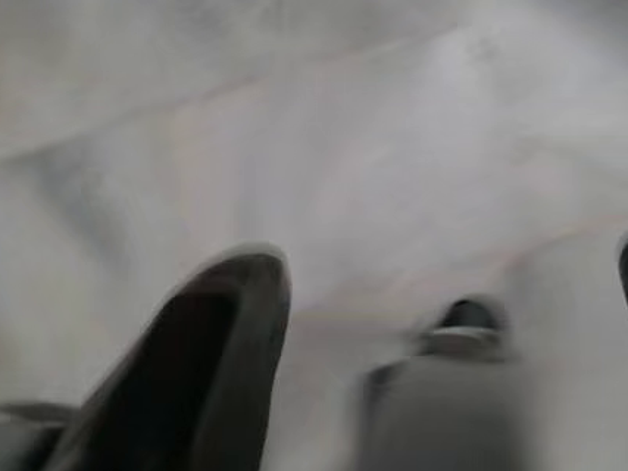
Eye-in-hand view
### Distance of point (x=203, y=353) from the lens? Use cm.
6.7 cm

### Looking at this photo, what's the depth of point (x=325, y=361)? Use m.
0.667 m

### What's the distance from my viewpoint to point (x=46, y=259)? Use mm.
845 mm

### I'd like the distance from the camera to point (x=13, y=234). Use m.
0.859 m

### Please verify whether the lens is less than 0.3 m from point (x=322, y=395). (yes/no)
No

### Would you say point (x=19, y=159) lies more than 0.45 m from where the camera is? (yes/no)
Yes

